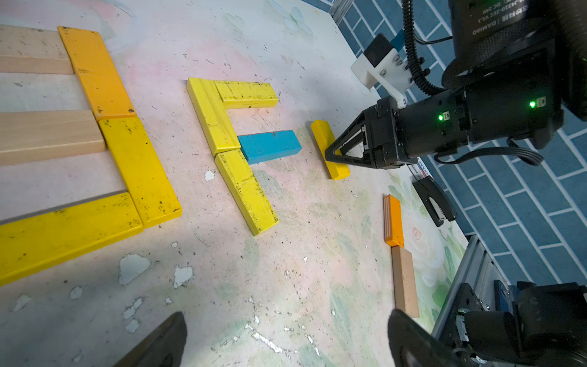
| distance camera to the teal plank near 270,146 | 10.1 in |
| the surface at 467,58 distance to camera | 6.6 in |
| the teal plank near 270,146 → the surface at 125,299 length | 7.6 in |
